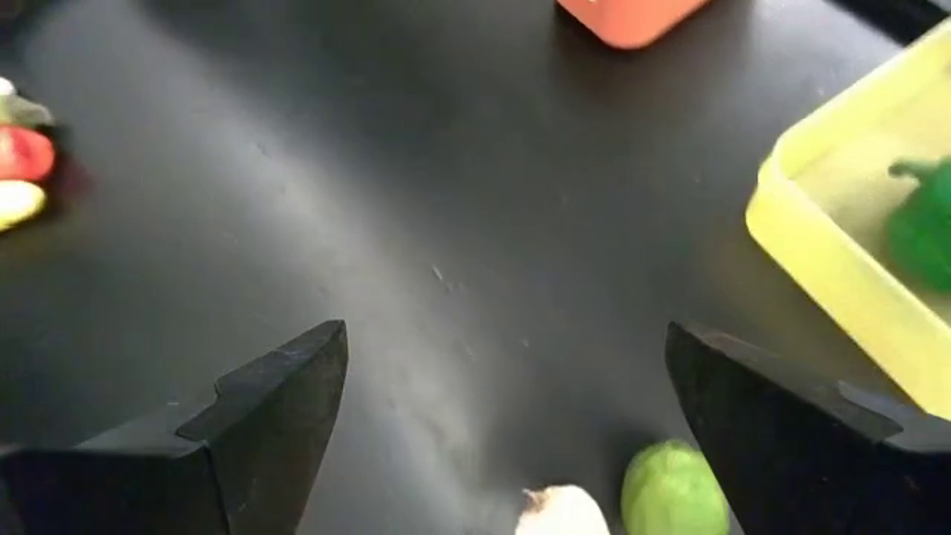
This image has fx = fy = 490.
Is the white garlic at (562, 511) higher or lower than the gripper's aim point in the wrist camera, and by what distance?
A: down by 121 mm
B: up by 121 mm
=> A
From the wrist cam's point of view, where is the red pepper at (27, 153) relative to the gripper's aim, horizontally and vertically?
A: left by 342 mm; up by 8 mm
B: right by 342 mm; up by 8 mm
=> A
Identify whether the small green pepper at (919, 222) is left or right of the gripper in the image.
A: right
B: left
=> A
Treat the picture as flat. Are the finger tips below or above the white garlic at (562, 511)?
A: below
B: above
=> B
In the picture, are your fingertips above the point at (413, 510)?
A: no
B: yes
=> B
